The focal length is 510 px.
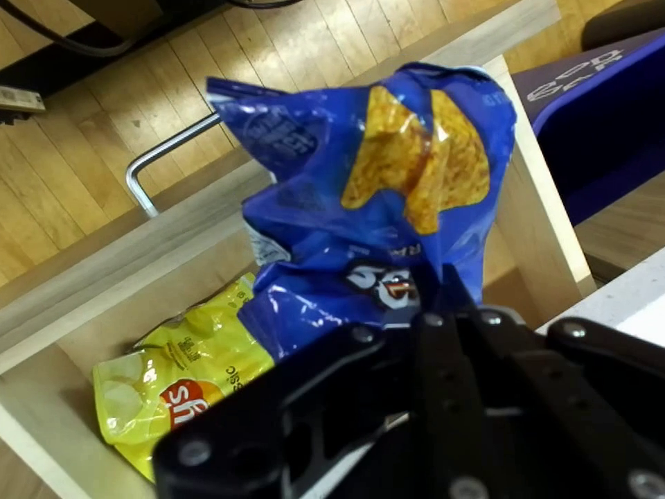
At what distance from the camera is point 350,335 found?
12.0cm

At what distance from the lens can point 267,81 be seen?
997 millimetres

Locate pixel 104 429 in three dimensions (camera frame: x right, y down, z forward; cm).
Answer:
(-15.8, 12.4, 35.4)

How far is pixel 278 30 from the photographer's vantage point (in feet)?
3.21

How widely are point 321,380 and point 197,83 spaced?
97.3 centimetres

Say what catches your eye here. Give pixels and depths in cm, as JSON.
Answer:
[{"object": "yellow chip bag", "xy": [191, 375], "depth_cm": 36.2}, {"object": "blue bin", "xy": [663, 118], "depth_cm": 78.4}, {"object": "blue chip bag", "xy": [323, 229], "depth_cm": 15.0}]

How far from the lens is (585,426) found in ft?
0.28

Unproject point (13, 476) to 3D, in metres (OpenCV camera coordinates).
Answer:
(-0.382, 0.272, 0.616)

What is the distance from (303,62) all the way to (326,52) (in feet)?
0.16

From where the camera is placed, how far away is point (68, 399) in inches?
14.17

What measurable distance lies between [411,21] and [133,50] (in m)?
0.54

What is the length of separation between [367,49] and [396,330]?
3.211 feet

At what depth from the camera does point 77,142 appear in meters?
0.97

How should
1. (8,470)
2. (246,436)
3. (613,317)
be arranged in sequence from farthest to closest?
(8,470) > (613,317) > (246,436)

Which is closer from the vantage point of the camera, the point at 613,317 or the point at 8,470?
the point at 613,317

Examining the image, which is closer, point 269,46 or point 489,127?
point 489,127

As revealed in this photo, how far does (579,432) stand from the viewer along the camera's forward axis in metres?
0.08

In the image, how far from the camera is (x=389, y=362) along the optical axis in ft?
0.40
